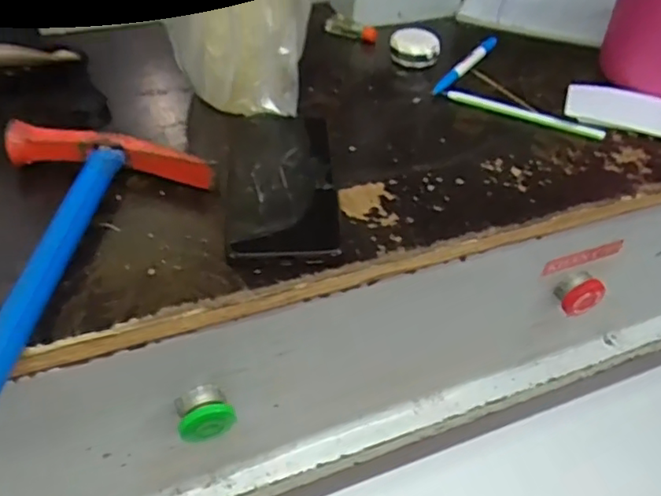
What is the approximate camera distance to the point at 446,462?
0.605m

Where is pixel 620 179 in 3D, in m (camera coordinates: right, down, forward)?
(0.229, -0.054, 0.486)

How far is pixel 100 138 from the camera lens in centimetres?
45.8

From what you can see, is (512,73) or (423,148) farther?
(512,73)

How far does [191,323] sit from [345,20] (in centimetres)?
41.2

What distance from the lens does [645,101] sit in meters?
0.567

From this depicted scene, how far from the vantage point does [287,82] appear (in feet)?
1.642

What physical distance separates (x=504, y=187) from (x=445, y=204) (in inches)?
2.04

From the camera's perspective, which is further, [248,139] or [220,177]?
[248,139]

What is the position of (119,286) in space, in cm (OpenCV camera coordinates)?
(-12.9, 2.4, 39.0)

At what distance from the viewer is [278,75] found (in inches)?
19.54

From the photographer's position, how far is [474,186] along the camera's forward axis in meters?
0.472

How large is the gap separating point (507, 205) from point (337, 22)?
31.5 centimetres

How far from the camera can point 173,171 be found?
45.8 cm

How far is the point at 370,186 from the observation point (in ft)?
1.541

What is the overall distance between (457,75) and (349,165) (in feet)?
0.563

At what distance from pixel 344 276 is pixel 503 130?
0.223m

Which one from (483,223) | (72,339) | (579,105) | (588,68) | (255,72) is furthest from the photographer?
(588,68)

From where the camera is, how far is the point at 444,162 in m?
0.496

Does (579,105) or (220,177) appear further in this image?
(579,105)

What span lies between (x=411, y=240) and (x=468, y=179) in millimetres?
88

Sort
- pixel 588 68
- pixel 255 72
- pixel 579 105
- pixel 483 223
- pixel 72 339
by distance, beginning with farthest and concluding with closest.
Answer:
pixel 588 68 → pixel 579 105 → pixel 255 72 → pixel 483 223 → pixel 72 339

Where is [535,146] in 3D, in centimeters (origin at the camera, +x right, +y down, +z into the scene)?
(17.0, -8.5, 51.5)
